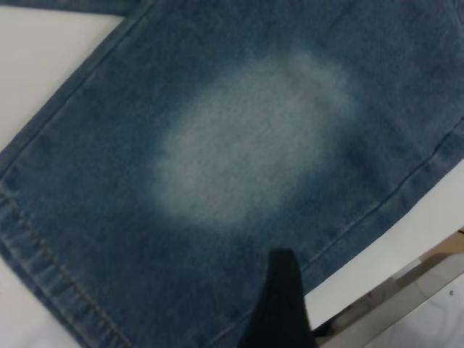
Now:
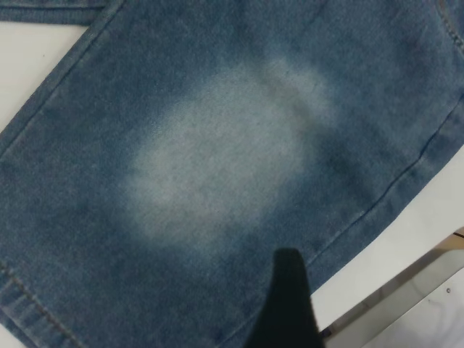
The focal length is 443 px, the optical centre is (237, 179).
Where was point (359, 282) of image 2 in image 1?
[371, 271]
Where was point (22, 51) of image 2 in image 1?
[64, 34]
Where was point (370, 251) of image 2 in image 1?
[382, 242]
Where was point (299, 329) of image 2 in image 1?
on the gripper
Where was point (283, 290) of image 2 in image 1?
on the gripper
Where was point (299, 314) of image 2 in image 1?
on the gripper
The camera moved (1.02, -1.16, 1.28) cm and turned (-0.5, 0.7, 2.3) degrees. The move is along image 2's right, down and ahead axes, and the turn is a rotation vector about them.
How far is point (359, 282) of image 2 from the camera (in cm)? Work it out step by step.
In image 1: (371, 271)
Lens distortion: small
With the camera's turn undone = (371, 271) rotated by (0.5, -0.7, -2.3) degrees = (368, 261)
Shift in y = 261 − 282 = -21 px
Pixels from centre = 261 − 179 = 82 px
Depth = (focal length × move down − pixels from centre × move ahead) ÷ shift = (443 × (-1.16) − 82 × 1.28) ÷ (-21) = (-513.88 − 104.96) ÷ (-21) = -618.84 ÷ (-21) = 29.5 cm
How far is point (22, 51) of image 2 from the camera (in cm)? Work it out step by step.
In image 1: (64, 34)
Lens distortion: small
With the camera's turn undone = (64, 34) rotated by (0.5, -0.7, -2.3) degrees = (51, 36)
Shift in x = 51 − 22 = 29 px
Pixels from centre = 51 − 237 = -186 px
Depth = (focal length × move right − pixels from centre × move ahead) ÷ shift = (443 × 1.02 − (-186) × 1.28) ÷ 29 = (451.86 − (-238.08)) ÷ 29 = 689.94 ÷ 29 = 23.8 cm
